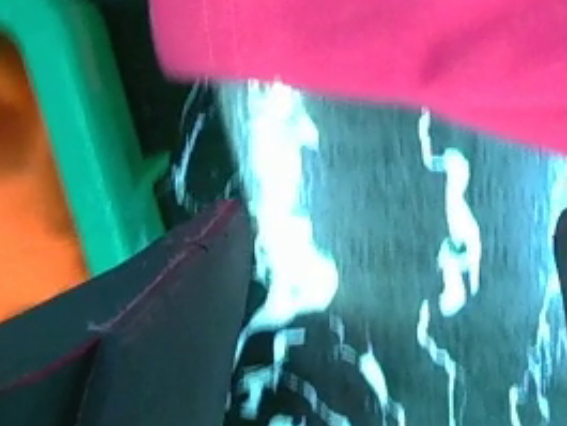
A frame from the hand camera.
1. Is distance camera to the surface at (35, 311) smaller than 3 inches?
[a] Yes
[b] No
b
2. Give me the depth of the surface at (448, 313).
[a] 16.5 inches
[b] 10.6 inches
b
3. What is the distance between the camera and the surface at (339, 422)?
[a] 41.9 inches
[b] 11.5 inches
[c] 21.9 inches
b
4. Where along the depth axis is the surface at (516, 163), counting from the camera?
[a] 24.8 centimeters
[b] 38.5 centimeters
a
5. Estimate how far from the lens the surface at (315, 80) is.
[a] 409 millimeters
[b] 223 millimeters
b
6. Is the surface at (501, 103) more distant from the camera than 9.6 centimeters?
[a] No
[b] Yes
b
